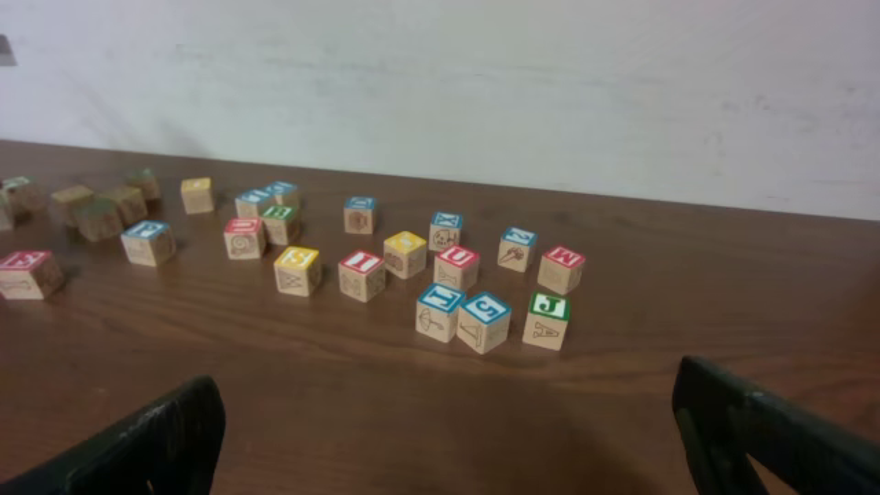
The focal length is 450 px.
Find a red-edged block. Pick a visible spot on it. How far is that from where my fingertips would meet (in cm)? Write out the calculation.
Where the fingertips would meet: at (434, 409), depth ≈ 9.5 cm
Red-edged block: at (457, 261), depth ≈ 39.3 cm
Forward = object depth - fingertip depth = 39.3 - 9.5 = 29.8 cm
Right of the fingertips ≈ 1.9 cm
Down from the fingertips ≈ -2.1 cm
Straight-line distance = sqrt(forward^2 + right^2 + down^2) = sqrt(29.8^2 + 1.9^2 + (-2.1)^2) = 29.9 cm
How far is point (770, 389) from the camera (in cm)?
32.4
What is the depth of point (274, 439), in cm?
27.2
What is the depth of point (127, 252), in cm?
43.4
